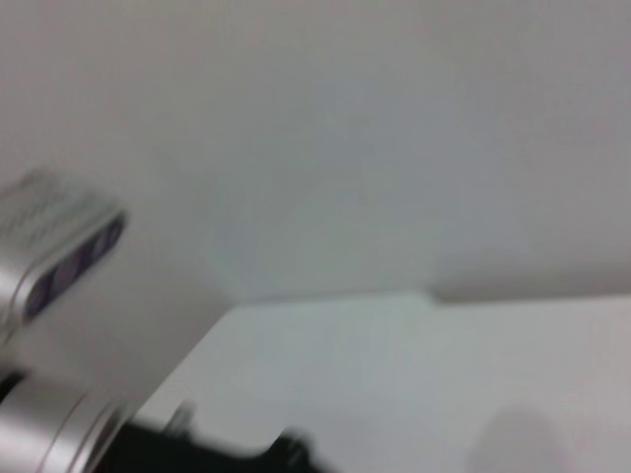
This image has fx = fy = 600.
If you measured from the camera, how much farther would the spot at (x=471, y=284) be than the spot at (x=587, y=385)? By about 17.5 cm.
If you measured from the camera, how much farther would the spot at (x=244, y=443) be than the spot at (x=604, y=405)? By about 22.4 cm.
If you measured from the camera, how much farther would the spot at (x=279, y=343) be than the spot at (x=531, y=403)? By about 32.1 cm.
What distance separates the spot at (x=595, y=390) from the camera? The depth is 39.1 cm.
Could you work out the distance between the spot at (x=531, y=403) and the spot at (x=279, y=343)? Approximately 37.7 cm.
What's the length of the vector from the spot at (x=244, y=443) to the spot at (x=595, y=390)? About 34.8 cm, straight-line.
